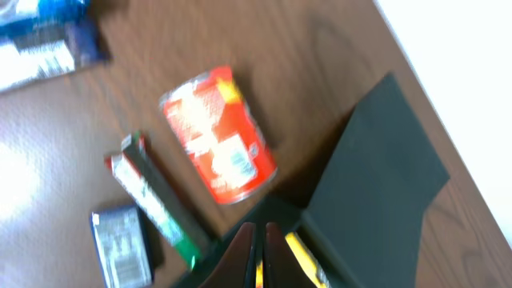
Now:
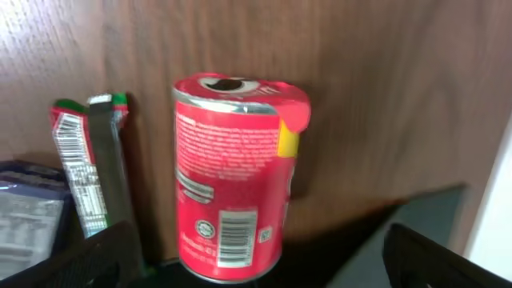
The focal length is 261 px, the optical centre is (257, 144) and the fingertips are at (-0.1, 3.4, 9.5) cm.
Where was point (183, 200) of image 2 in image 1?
[198, 162]
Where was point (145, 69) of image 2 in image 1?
[140, 115]
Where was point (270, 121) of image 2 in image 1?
[211, 82]
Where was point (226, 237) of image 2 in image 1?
[231, 159]
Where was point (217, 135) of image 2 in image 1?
[191, 108]
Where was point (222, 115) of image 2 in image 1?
[187, 96]
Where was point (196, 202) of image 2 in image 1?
[203, 153]
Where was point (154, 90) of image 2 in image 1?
[152, 123]
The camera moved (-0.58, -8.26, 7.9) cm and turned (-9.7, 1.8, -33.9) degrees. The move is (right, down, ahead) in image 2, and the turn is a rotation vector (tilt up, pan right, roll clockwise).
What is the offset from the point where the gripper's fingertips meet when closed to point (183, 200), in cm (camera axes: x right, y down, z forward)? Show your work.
In image 1: (198, 162)
Lens distortion: small
With the camera's turn undone = (198, 162) rotated by (9.7, -1.8, 33.9) degrees = (202, 81)
Disparity in y = 81 − 200 = -119 px
Pixels from centre = 81 − 144 = -63 px
Depth = (focal length × move down − pixels from centre × move ahead) ÷ disparity = (261 × (-8.26) − (-63) × 7.9) ÷ (-119) = (-2155.86 − (-497.7)) ÷ (-119) = -1658.16 ÷ (-119) = 13.9 cm
Right of the camera = (x − centre x) × depth ÷ focal length = (183 − 257) × 13.9 ÷ 261 = -3.9 cm
Down from the camera = (y − centre y) × depth ÷ focal length = (200 − 144) × 13.9 ÷ 261 = 3.0 cm
Offset = (right, down, depth) − fingertips = (-3.9, 3.0, 13.9) − (-0.1, 3.4, 9.5) = (-3.8, -0.4, 4.4) cm
Between the fingers? no
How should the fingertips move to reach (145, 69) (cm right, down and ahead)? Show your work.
In image 1: (140, 115)
Lens distortion: small
With the camera's turn undone = (140, 115) rotated by (9.7, -1.8, 33.9) degrees = (176, 3)
Disparity in y = 3 − 69 = -66 px
Pixels from centre = 3 − 144 = -141 px
Depth = (focal length × move down − pixels from centre × move ahead) ÷ disparity = (261 × (-8.26) − (-141) × 7.9) ÷ (-66) = (-2155.86 − (-1113.9)) ÷ (-66) = -1041.96 ÷ (-66) = 15.8 cm
Right of the camera = (x − centre x) × depth ÷ focal length = (145 − 257) × 15.8 ÷ 261 = -6.8 cm
Down from the camera = (y − centre y) × depth ÷ focal length = (69 − 144) × 15.8 ÷ 261 = -4.5 cm
Offset = (right, down, depth) − fingertips = (-6.8, -4.5, 15.8) − (-0.1, 3.4, 9.5) = (-6.7, -7.9, 6.3) cm
Between the fingers? no
